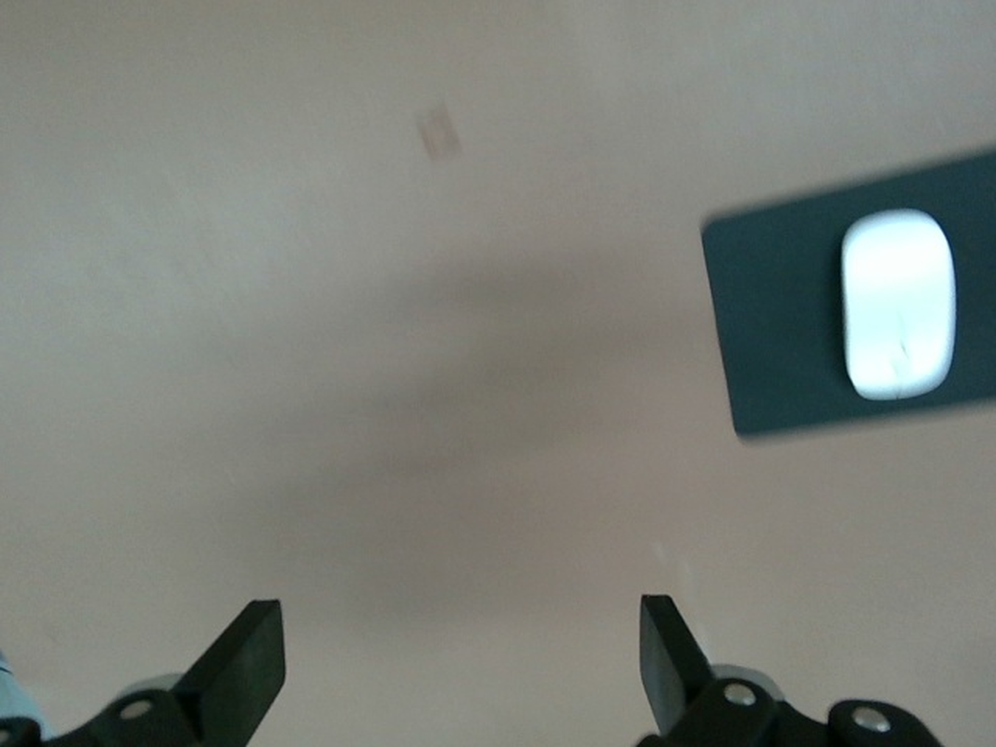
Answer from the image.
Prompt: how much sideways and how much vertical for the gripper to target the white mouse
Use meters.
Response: Go 0.249 m right and 0.112 m up.

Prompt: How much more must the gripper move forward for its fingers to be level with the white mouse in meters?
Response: I'd say 0.209 m.

